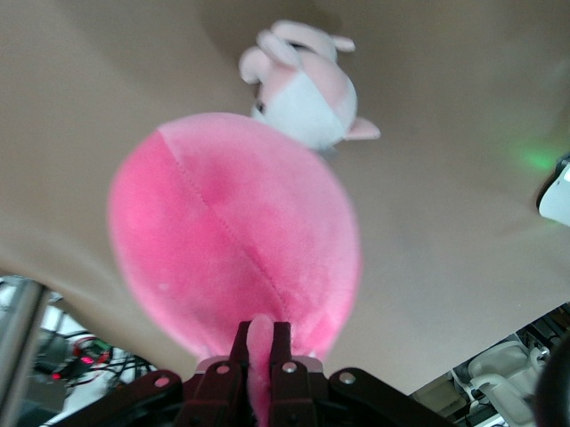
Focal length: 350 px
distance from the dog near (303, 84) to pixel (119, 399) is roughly 0.30 m
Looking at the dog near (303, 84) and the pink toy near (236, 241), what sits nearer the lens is the pink toy.
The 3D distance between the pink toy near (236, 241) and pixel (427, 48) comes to 0.49 m.
